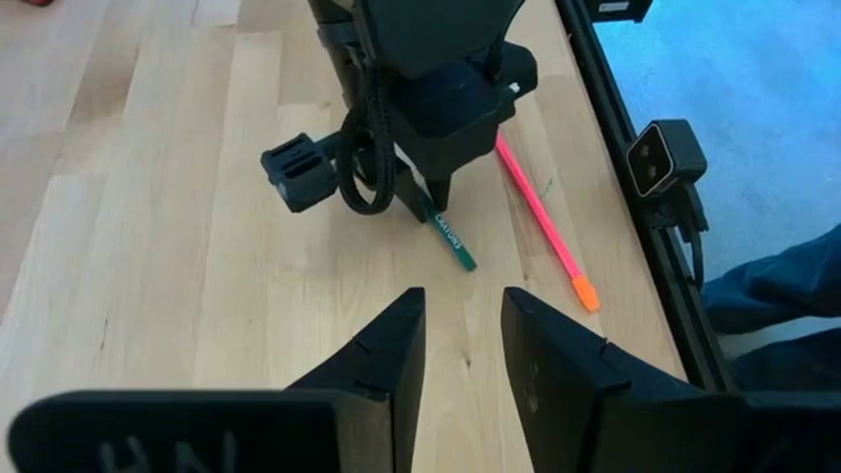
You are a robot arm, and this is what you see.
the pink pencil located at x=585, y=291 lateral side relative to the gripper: Right.
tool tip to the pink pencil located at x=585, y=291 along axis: 181 millimeters.
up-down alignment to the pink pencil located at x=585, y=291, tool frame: Down: 84 millimeters.
